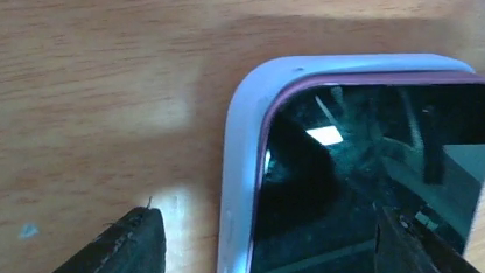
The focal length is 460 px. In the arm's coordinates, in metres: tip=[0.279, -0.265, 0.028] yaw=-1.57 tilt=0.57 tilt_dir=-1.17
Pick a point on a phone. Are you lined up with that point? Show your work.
Phone: at (336, 135)
Going straight down, the gripper lands at: (264, 227)
Error right in the picture ~ 0.017 m
Error up in the picture ~ 0.018 m
Picture right, in the arm's axes = (cos(yaw), sin(yaw)) = (cos(-1.57), sin(-1.57)) = (0.001, -1.000)
Picture up, in the arm's axes = (-sin(yaw), cos(yaw)) = (1.000, 0.001)
Move = error right * picture right + error up * picture up = 0.017 * (0.001, -1.000) + 0.018 * (1.000, 0.001) = (0.018, -0.017) m
New position = tip + move = (0.279, -0.265) + (0.018, -0.017) = (0.297, -0.282) m
Distance to move = sqrt(0.018**2 + (-0.017)**2) = 0.025 m
Lined up (within 0.02 m)? 0.025 >= 0.02, so no
